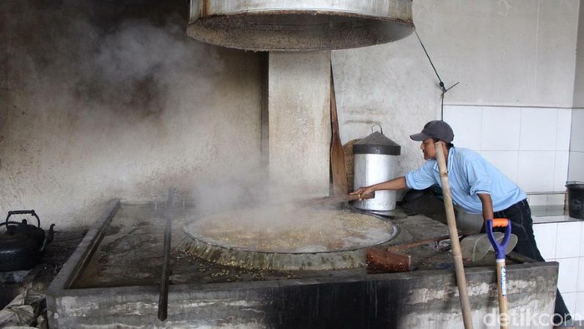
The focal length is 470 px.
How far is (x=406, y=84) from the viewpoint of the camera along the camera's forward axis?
5.00 metres

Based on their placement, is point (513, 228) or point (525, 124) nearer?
point (513, 228)

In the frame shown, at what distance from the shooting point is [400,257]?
8.88ft

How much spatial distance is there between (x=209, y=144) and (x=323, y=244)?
7.11 ft

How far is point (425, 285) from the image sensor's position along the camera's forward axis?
8.59 feet

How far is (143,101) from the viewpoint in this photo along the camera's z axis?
15.0 feet

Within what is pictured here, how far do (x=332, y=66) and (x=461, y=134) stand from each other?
1677mm

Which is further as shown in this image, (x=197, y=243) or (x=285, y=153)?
(x=285, y=153)

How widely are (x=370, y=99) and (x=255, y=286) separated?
3.00 metres

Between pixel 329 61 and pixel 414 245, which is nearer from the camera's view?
pixel 414 245

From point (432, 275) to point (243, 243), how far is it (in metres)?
1.18

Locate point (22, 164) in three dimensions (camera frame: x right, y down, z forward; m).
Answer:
(-2.51, 0.00, 4.36)

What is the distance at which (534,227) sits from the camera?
454 cm

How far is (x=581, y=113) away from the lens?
5.40 metres

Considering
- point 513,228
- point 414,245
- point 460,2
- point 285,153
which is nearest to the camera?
point 414,245

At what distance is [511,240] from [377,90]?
7.86 feet

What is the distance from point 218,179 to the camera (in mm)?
4848

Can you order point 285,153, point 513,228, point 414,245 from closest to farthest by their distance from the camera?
point 414,245
point 513,228
point 285,153

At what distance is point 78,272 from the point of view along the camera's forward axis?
8.70ft

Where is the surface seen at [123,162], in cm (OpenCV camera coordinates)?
(-166, -2, 459)

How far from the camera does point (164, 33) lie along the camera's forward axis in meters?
4.54

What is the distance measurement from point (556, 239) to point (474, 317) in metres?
2.53

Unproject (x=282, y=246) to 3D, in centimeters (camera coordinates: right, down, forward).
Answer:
(-6, 52, 298)
